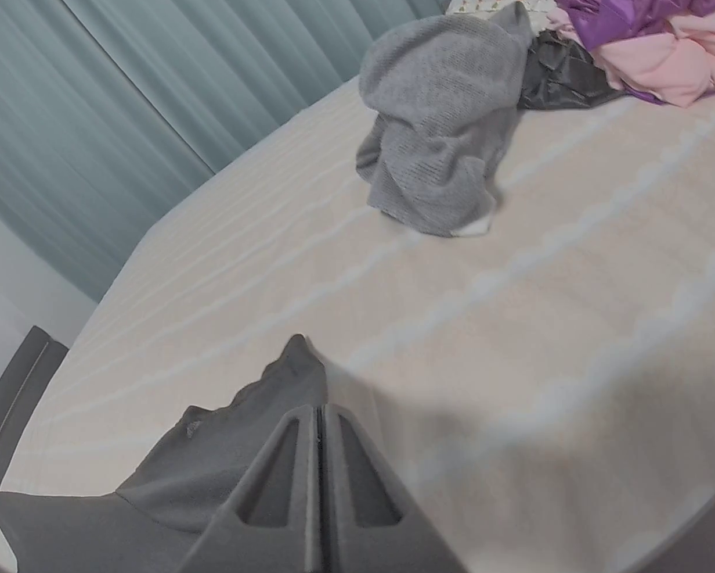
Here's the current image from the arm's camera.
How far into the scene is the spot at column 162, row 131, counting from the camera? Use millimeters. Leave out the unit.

1158

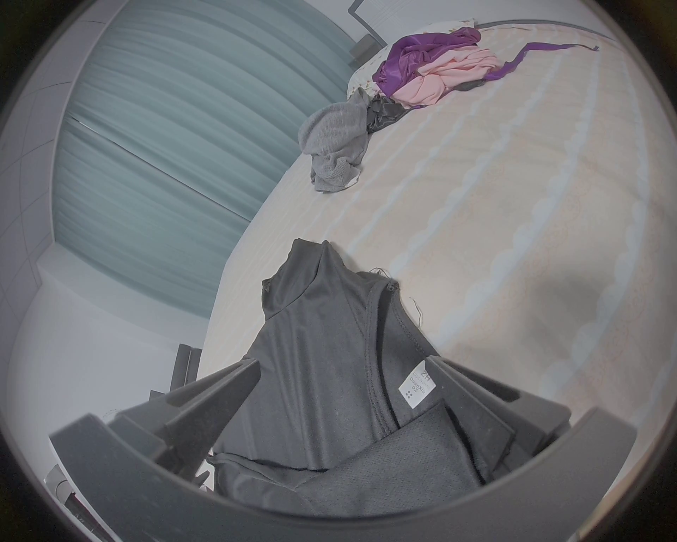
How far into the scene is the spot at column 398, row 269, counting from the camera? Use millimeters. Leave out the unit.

174

